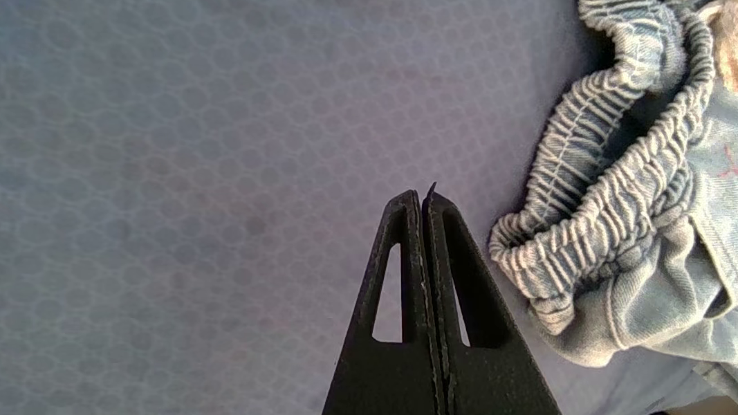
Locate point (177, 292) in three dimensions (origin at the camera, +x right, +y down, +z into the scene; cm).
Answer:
(-5.8, 2.6, 13.5)

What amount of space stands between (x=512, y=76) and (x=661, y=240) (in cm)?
10.5

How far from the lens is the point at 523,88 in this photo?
17.9 centimetres

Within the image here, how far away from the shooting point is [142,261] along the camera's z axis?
5.03 inches

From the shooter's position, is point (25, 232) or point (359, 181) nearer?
point (25, 232)

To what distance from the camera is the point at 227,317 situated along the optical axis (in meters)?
0.145

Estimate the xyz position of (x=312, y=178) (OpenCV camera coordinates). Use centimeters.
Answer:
(-1.8, -0.9, 14.6)

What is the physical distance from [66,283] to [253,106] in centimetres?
7.0

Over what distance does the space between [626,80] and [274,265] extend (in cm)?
15.5

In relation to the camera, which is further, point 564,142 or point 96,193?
point 564,142

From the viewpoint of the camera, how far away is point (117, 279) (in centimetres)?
12.6

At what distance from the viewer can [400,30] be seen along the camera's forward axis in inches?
5.74

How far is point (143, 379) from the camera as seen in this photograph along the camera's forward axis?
137 millimetres

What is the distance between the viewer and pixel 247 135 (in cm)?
13.3

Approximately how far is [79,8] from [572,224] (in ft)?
0.589

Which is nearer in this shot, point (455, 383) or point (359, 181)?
point (455, 383)

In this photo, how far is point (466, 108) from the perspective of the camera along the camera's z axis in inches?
6.61

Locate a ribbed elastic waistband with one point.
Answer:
(602, 195)
